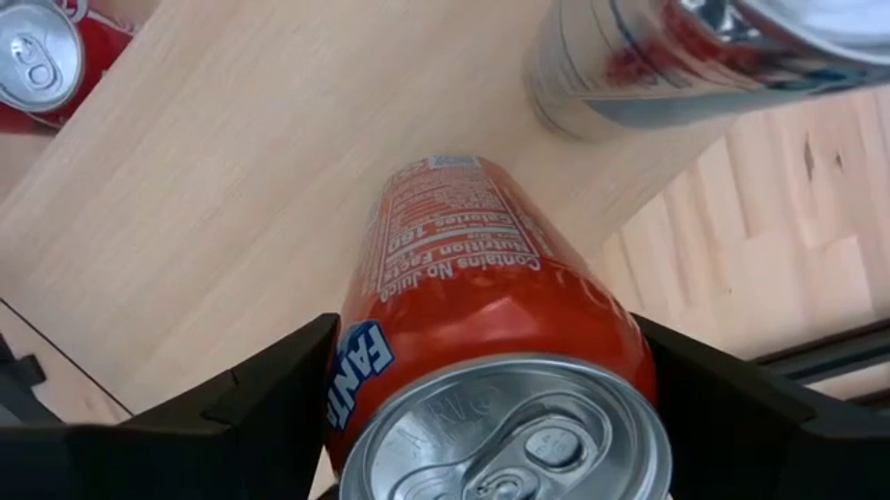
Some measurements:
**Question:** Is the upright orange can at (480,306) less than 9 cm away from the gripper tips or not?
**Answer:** Yes

